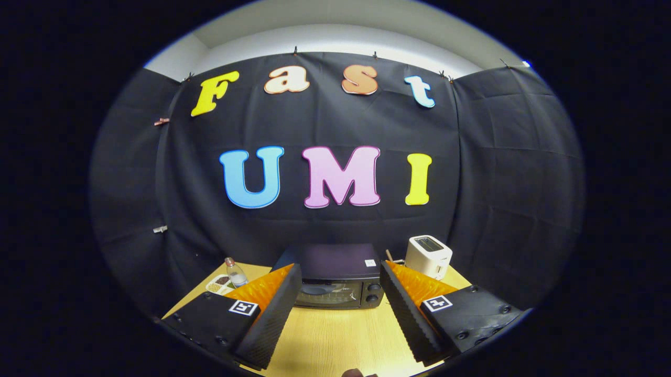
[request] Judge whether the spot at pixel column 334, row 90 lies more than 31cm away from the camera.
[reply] Yes
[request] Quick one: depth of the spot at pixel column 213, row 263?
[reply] 73.8cm
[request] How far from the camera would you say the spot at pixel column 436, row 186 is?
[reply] 89.4cm
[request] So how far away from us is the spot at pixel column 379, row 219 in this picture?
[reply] 86.3cm
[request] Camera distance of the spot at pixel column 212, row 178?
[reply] 71.3cm
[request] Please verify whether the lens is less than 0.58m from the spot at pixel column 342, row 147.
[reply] No
